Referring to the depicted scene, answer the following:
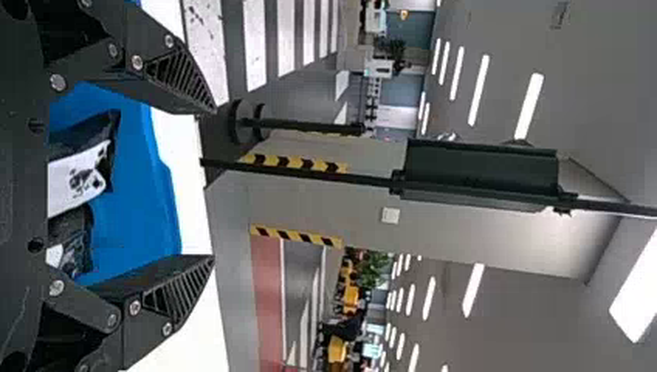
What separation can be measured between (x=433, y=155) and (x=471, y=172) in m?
0.201

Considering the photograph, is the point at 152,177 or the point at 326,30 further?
the point at 326,30

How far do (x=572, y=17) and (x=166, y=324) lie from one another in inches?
170.09

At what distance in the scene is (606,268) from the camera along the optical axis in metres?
2.343

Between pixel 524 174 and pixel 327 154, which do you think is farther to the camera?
pixel 327 154

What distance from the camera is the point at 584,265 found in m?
2.466

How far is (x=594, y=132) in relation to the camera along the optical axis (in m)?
2.690

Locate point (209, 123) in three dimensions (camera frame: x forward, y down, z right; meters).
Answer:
(2.074, -0.382, -0.737)

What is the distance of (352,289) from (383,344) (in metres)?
2.639

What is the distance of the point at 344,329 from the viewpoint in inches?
356.45

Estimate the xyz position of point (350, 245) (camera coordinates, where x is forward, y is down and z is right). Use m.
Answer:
(2.774, 0.504, 0.182)

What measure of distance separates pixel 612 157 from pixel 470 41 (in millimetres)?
5932

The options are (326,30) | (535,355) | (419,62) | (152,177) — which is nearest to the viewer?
(152,177)

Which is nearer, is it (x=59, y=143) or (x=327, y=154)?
(x=59, y=143)

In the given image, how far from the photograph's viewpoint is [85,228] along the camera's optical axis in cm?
28.9

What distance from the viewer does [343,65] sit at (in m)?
7.069

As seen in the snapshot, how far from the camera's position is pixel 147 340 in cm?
16.1

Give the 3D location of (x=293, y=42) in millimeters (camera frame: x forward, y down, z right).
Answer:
(3570, -1520, -377)

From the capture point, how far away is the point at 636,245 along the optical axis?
6.932 ft

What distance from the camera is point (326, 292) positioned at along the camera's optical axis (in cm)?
895.7

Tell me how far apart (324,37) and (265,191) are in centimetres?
333.9

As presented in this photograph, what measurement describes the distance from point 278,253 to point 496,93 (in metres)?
4.140

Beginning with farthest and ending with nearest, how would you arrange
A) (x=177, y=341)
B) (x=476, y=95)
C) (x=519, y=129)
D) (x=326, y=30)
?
(x=476, y=95) > (x=326, y=30) > (x=519, y=129) > (x=177, y=341)
